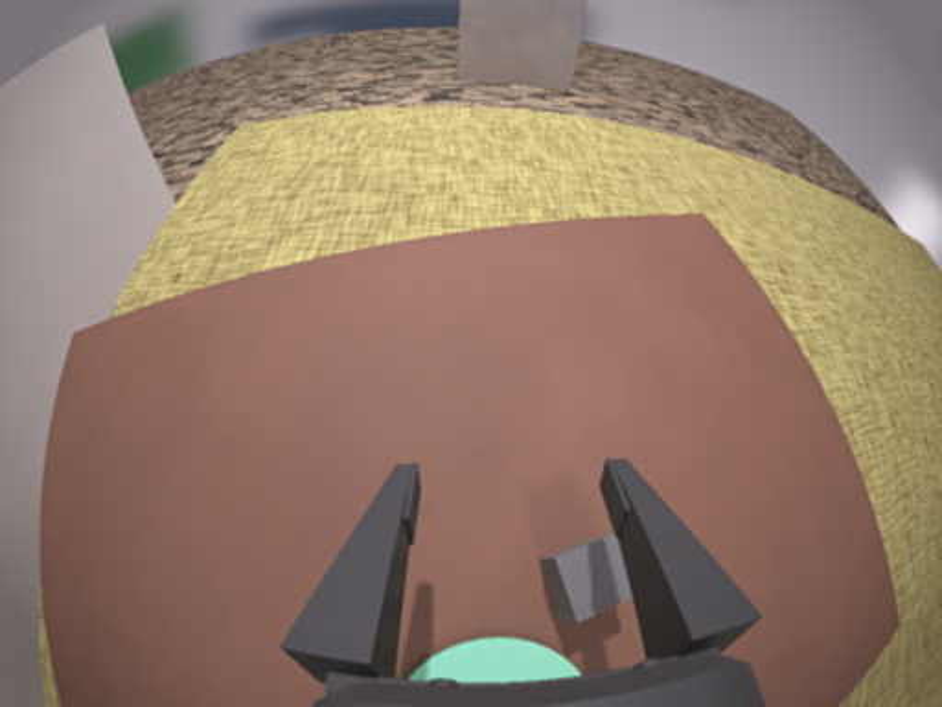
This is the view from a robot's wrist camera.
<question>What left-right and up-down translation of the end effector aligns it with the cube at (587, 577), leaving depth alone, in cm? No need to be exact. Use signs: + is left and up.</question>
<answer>[-3, -4]</answer>
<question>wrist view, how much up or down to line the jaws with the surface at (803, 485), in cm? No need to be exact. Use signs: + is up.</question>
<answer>-6</answer>
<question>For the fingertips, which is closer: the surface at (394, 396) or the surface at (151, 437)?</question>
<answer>surface at (394, 396)</answer>
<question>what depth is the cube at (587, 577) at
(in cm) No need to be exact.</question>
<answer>13</answer>
